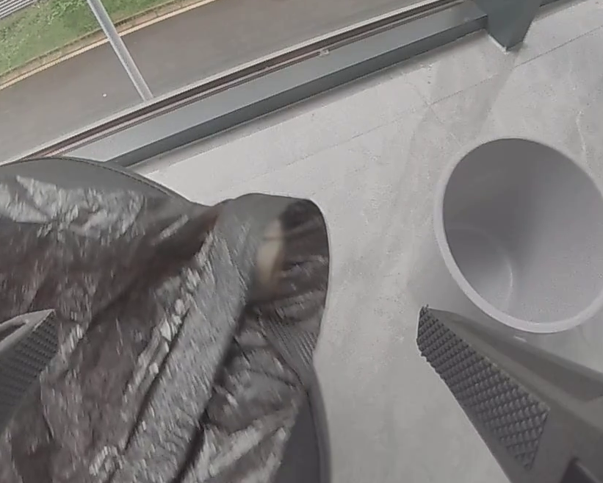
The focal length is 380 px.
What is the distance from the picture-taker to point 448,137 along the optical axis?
68.4 cm

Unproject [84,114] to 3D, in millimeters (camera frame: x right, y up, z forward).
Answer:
(-416, 227, 625)

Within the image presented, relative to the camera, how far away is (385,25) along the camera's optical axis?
2.347 feet

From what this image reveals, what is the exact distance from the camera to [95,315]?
0.430 feet

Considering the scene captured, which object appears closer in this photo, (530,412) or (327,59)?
(530,412)

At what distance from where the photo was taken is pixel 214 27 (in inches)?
23.13

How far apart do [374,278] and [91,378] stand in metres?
0.521

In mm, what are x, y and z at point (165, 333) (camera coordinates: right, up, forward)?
(-49, -36, 141)

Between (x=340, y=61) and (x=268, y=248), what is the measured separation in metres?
0.646

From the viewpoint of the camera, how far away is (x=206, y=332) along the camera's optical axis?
14.0cm

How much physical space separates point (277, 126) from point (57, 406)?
642mm

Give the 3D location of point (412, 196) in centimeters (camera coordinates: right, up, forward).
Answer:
(19.1, 7.1, 65.4)

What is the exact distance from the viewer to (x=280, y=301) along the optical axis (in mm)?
166

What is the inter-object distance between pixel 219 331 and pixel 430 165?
0.610 m

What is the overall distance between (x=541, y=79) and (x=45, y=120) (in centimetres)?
102.8

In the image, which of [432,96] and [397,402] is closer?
[397,402]

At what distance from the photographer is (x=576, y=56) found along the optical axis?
0.728m

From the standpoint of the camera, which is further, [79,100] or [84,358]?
[79,100]

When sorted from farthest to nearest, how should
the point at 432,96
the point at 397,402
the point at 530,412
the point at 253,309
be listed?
the point at 432,96 → the point at 397,402 → the point at 253,309 → the point at 530,412

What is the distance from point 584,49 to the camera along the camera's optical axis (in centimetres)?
73.5

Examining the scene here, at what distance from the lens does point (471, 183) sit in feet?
1.591

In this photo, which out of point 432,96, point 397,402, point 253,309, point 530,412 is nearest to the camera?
point 530,412

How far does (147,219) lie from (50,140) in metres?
0.701
